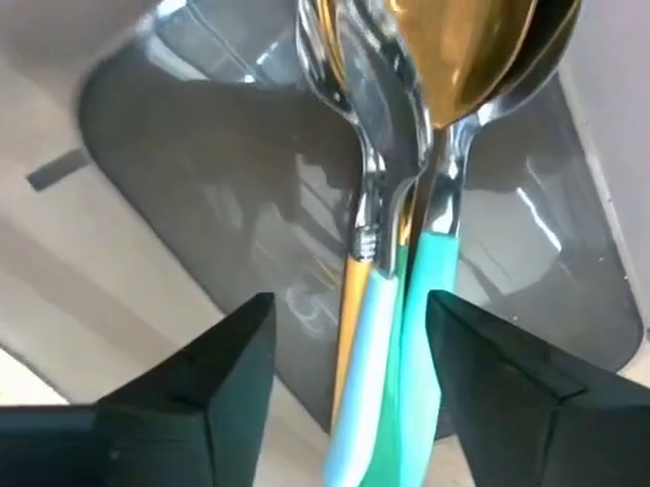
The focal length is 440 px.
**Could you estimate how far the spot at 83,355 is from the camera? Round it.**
Its depth is about 7 in.

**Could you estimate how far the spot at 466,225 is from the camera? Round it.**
Its depth is about 5 in.

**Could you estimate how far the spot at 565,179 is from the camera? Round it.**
Its depth is about 5 in.

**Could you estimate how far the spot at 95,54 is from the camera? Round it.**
Its depth is about 5 in.

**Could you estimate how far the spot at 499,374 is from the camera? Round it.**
Its depth is about 3 in.

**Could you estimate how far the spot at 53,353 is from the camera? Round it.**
Its depth is about 7 in.

